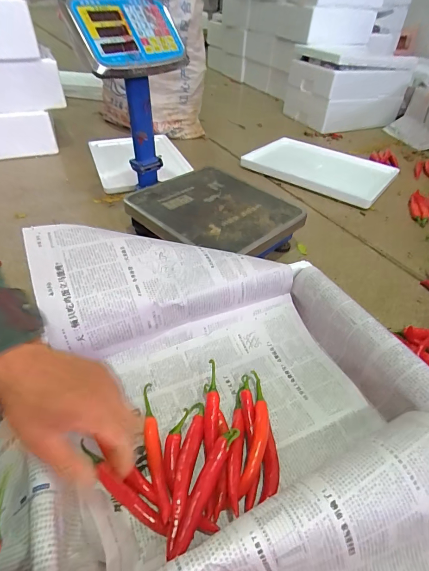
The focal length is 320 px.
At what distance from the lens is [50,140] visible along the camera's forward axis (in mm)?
1067

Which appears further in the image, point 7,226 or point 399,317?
point 7,226

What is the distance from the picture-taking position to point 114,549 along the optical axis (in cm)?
31.6

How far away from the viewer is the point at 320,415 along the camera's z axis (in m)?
0.442

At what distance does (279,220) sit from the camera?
686mm

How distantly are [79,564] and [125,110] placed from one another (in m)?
1.341

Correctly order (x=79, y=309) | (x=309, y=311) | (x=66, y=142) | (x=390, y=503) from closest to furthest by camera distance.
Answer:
(x=390, y=503) → (x=79, y=309) → (x=309, y=311) → (x=66, y=142)

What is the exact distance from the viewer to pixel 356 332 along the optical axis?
45.3cm

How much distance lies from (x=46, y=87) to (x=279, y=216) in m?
0.874

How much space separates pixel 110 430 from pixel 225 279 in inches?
11.79

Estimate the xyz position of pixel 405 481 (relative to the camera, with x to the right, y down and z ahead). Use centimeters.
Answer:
(18.8, 19.3, 31.5)

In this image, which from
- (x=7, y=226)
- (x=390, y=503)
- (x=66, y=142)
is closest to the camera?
(x=390, y=503)

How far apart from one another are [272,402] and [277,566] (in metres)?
0.199

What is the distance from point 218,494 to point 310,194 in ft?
2.835

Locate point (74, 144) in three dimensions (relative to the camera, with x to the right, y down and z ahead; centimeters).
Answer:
(-55.3, -56.0, 126.7)

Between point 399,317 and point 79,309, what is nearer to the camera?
point 79,309

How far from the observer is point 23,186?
958mm

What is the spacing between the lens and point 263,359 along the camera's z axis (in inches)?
20.38

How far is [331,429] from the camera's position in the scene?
1.411 ft

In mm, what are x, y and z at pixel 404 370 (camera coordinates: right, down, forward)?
(238, 107, 401)

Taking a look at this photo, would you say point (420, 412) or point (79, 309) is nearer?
point (420, 412)

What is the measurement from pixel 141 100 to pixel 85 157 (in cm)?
49.1

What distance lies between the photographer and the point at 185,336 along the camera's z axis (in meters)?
0.525
